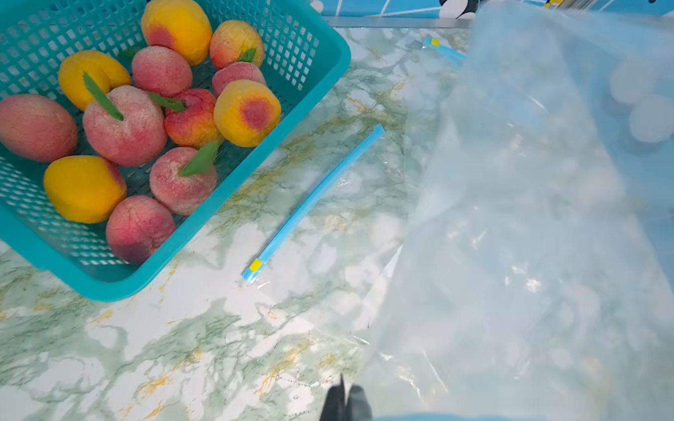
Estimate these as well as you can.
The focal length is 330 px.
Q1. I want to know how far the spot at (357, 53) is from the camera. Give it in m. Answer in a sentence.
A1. The spot at (357, 53) has a depth from the camera of 0.541 metres.

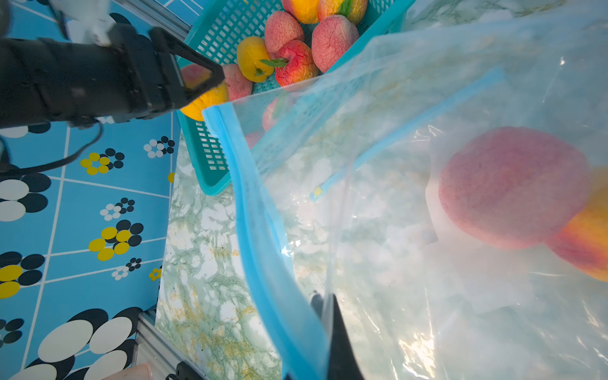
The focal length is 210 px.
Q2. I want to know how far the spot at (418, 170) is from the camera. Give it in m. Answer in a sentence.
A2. The spot at (418, 170) has a depth from the camera of 0.273 metres.

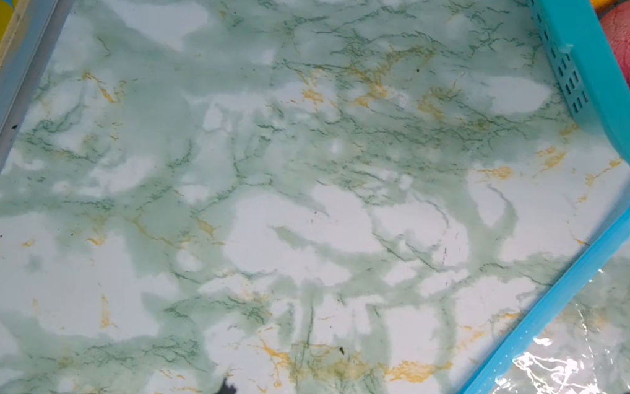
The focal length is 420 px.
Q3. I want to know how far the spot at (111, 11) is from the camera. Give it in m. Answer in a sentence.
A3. The spot at (111, 11) has a depth from the camera of 0.294 metres.

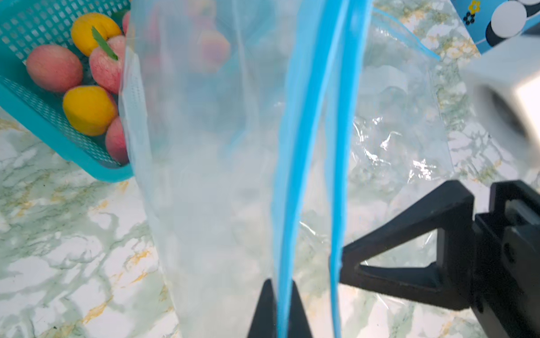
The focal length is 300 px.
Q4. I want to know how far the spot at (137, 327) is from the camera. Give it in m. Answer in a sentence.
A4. The spot at (137, 327) has a depth from the camera of 0.398 metres.

